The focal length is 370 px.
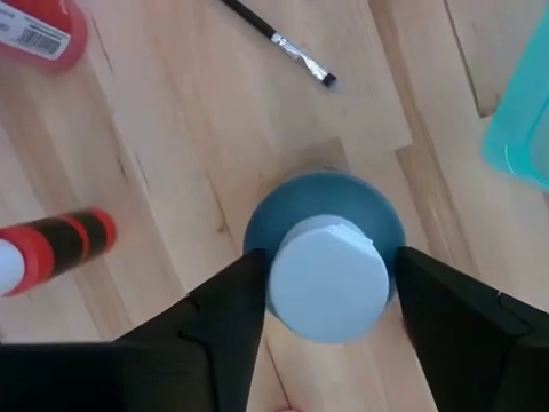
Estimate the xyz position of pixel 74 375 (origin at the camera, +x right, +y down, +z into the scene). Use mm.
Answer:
(-18, 15, 35)

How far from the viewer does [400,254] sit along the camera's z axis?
0.335ft

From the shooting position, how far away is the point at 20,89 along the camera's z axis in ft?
0.835

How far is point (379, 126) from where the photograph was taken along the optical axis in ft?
0.764

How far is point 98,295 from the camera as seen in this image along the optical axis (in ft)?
0.882

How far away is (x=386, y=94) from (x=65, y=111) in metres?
0.208

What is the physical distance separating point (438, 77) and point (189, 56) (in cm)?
15.8

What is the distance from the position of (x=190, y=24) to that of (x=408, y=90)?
144mm

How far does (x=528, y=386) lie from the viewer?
5.3cm

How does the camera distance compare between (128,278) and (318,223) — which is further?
(128,278)

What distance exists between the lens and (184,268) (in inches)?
10.22

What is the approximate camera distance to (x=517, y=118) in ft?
0.731

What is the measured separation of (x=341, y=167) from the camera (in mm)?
239

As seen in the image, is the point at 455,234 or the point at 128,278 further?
the point at 128,278

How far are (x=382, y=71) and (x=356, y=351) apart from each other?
0.189m

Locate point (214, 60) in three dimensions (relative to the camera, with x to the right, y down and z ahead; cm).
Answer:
(-3.7, -9.2, 23.9)

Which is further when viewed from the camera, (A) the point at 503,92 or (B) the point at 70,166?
(B) the point at 70,166

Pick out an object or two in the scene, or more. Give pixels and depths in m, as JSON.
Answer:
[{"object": "dark grey-blue paint bottle", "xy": [324, 269], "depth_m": 0.087}]
